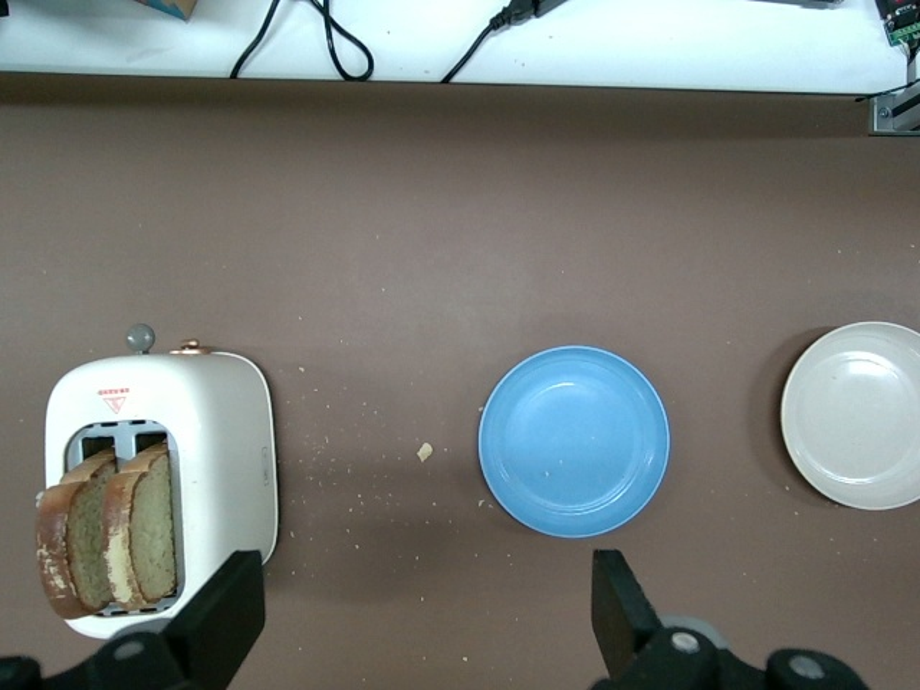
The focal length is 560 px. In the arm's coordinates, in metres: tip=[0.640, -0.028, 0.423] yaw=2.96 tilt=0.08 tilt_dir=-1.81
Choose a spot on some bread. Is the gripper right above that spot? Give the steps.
Bread: at (68, 531)
Where the gripper would land: (454, 407)
Gap right in the picture ≈ -0.258 m
Gap up in the picture ≈ -0.057 m
Picture right, in the arm's axes = (cos(yaw), sin(yaw)) = (cos(2.96), sin(2.96)) = (-0.984, 0.181)
Picture up, in the arm's axes = (-sin(yaw), cos(yaw)) = (-0.181, -0.984)
Move = gap right × picture right + gap up × picture up = -0.258 × (-0.984, 0.181) + (-0.057) × (-0.181, -0.984) = (0.264, 0.009) m
New position = tip + move = (0.640, -0.028) + (0.264, 0.009) = (0.904, -0.019) m
Distance to move = √(0.264² + 0.009²) = 0.264 m
Lined up (within 0.02 m)? 0.264 ≥ 0.02, so no
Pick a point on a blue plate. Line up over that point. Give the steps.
Blue plate: at (572, 430)
Where the gripper would land: (454, 407)
Gap right in the picture ≈ 0.125 m
Gap up in the picture ≈ -0.027 m
Picture right, in the arm's axes = (cos(yaw), sin(yaw)) = (cos(2.96), sin(2.96)) = (-0.984, 0.181)
Picture up, in the arm's axes = (-sin(yaw), cos(yaw)) = (-0.181, -0.984)
Move = gap right × picture right + gap up × picture up = 0.125 × (-0.984, 0.181) + (-0.027) × (-0.181, -0.984) = (-0.118, 0.049) m
New position = tip + move = (0.640, -0.028) + (-0.118, 0.049) = (0.522, 0.021) m
Distance to move = √((-0.118)² + 0.049²) = 0.128 m
Lined up before the move (within 0.02 m)? 0.128 ≥ 0.02, so no
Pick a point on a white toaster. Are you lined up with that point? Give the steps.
White toaster: at (199, 398)
Where the gripper would land: (454, 407)
Gap right in the picture ≈ -0.200 m
Gap up in the picture ≈ 0.026 m
Picture right, in the arm's axes = (cos(yaw), sin(yaw)) = (cos(2.96), sin(2.96)) = (-0.984, 0.181)
Picture up, in the arm's axes = (-sin(yaw), cos(yaw)) = (-0.181, -0.984)
Move = gap right × picture right + gap up × picture up = -0.200 × (-0.984, 0.181) + 0.026 × (-0.181, -0.984) = (0.192, -0.062) m
New position = tip + move = (0.640, -0.028) + (0.192, -0.062) = (0.832, -0.090) m
Distance to move = √(0.192² + (-0.062)²) = 0.202 m
Lined up (within 0.02 m)? 0.202 ≥ 0.02, so no
